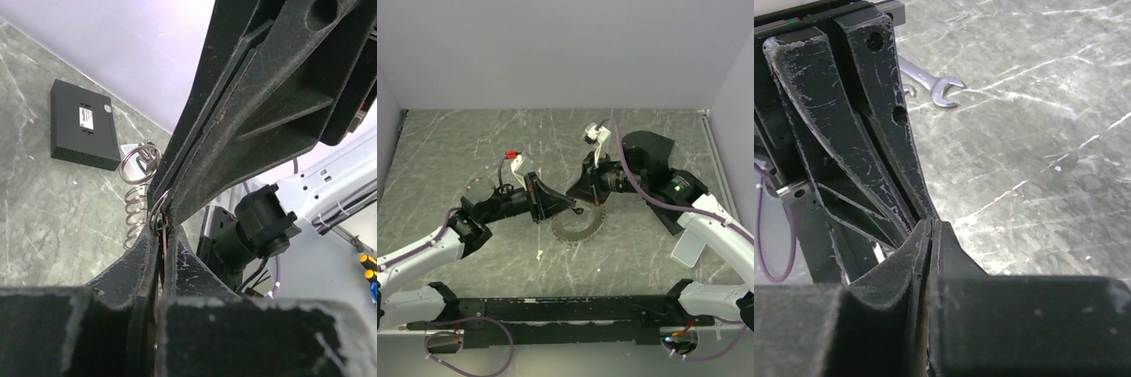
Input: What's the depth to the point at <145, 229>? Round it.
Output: Approx. 0.13 m.
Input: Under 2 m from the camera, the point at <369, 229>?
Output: Yes.
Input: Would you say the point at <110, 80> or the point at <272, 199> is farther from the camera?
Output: The point at <110, 80>.
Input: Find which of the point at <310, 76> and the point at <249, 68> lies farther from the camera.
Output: The point at <310, 76>.
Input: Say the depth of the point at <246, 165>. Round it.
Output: Approx. 0.14 m.
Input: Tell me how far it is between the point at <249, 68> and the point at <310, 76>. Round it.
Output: Approx. 0.04 m.
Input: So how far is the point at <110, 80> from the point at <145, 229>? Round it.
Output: Approx. 0.65 m.
